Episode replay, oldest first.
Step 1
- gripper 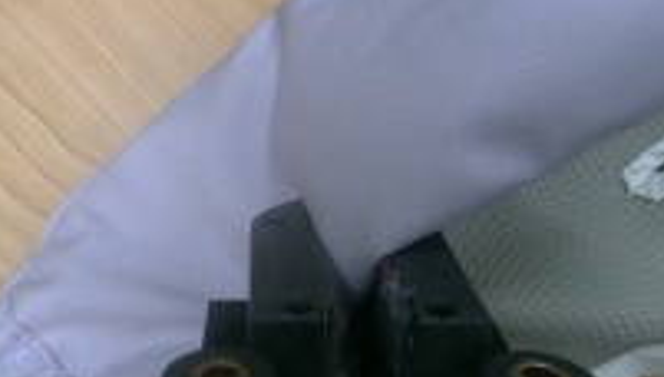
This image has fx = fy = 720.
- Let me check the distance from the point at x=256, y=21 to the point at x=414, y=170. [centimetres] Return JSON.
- {"estimate_cm": 13.5}
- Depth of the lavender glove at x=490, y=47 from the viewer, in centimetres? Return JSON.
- {"estimate_cm": 8.3}
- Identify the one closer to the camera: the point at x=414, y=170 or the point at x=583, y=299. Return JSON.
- {"estimate": "point at x=414, y=170"}
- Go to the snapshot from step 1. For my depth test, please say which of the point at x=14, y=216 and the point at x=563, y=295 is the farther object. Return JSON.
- {"estimate": "point at x=14, y=216"}
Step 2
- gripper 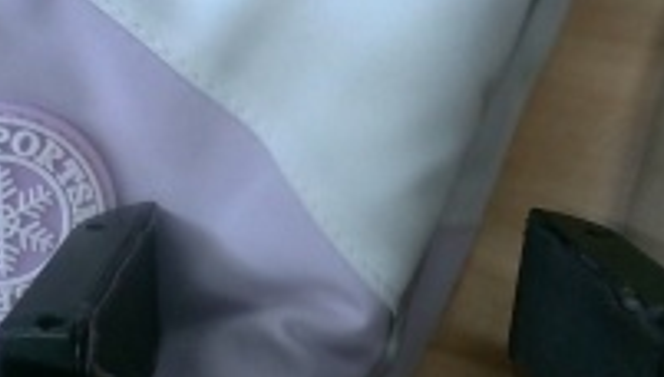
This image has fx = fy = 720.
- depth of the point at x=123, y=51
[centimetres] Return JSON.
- {"estimate_cm": 9.6}
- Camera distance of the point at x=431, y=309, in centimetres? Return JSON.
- {"estimate_cm": 11.2}
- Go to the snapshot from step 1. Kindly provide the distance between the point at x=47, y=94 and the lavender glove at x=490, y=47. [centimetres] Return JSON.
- {"estimate_cm": 14.3}
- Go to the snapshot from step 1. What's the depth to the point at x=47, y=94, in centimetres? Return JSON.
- {"estimate_cm": 19.0}
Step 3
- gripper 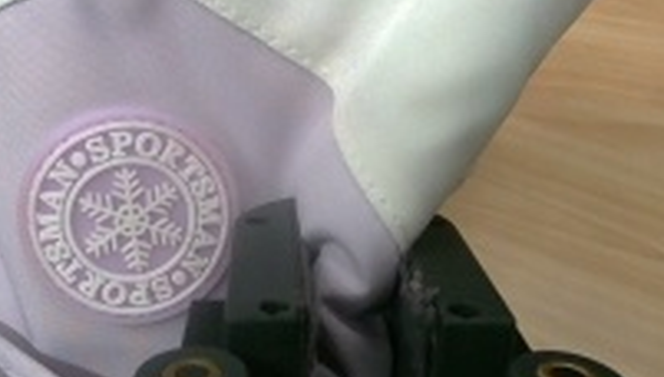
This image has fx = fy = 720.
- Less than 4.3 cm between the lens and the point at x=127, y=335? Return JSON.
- {"estimate": false}
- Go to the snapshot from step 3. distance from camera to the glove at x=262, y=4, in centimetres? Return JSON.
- {"estimate_cm": 9.4}
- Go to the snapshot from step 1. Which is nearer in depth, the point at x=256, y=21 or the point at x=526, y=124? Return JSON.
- {"estimate": "point at x=526, y=124"}
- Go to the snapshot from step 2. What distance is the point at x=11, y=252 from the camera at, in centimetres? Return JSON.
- {"estimate_cm": 9.4}
